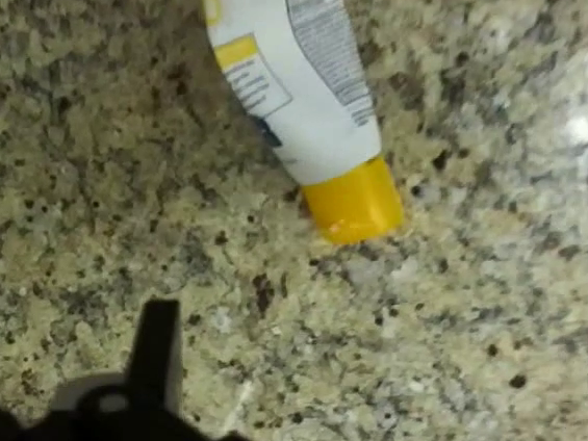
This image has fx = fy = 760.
Question: What's the z-distance of the yellow cap at (354, 201) from the camera, in inches? Leave out the unit.
Answer: 11.0

Question: How broad is the yellow cap at (354, 201), in inches? Leave out the unit.
Answer: 1.3

Question: For the log: distance between the yellow cap at (354, 201) and the white squeeze tube at (275, 14), in inches? Leave out the unit.
Answer: 2.8

Question: Depth of the white squeeze tube at (275, 14) from the viewer, in inches? Leave out the unit.
Answer: 10.5

